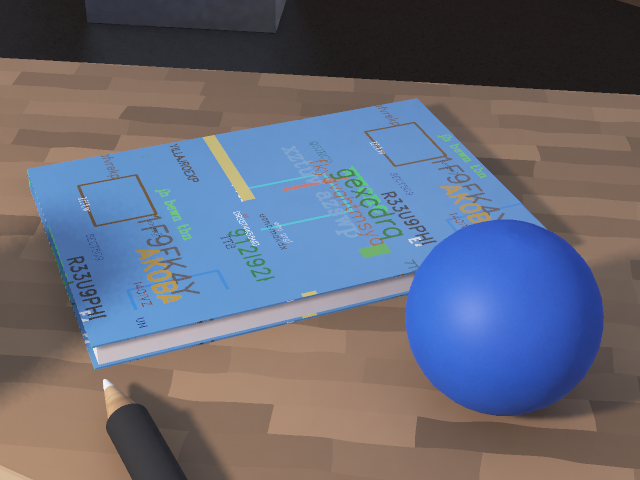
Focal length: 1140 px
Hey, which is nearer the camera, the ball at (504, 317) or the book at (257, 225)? The ball.
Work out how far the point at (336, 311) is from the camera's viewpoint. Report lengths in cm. Approx. 47.6 centimeters.
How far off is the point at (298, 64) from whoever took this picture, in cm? Approx. 275.5 centimeters.
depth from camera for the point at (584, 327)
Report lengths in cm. Approx. 39.1 centimeters.
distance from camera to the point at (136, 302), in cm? Approx. 46.1 centimeters.
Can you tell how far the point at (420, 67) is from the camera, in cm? Approx. 275.0 centimeters.
